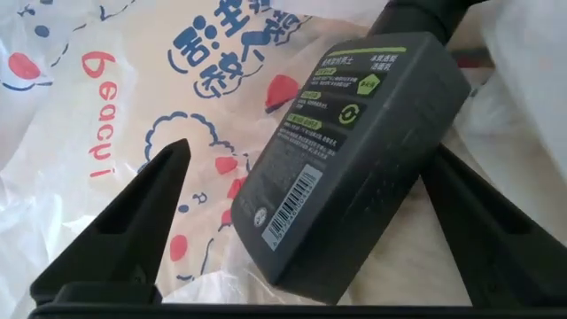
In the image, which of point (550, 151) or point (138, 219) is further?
point (550, 151)

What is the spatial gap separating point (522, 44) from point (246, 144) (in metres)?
0.146

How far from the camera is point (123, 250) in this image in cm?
7.0

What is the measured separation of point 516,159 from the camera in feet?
0.372

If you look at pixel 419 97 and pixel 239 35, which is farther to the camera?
pixel 239 35

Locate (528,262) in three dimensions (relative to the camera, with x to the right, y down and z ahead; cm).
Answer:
(5.6, 2.4, 6.6)

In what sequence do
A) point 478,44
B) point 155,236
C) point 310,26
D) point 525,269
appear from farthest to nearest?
point 310,26
point 478,44
point 155,236
point 525,269

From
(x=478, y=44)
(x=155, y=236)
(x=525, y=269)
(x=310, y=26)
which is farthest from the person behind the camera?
(x=310, y=26)

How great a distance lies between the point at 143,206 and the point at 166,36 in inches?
5.30

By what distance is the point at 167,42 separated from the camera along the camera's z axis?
7.08 inches

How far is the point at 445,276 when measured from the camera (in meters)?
0.116

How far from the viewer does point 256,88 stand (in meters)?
0.197

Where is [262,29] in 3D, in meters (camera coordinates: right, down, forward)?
(-0.013, -0.084, 0.187)

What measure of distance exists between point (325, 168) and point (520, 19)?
3.90 inches

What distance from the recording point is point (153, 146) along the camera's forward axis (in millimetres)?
193

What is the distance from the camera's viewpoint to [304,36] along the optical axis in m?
0.185

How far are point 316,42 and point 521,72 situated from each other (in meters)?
0.108

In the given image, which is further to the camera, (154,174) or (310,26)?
(310,26)

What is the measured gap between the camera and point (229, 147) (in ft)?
0.645

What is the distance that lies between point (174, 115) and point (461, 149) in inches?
6.65

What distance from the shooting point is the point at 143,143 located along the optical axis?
192mm

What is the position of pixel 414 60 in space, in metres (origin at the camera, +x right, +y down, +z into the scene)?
(0.040, -0.030, 0.087)

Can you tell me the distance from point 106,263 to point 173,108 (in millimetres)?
146
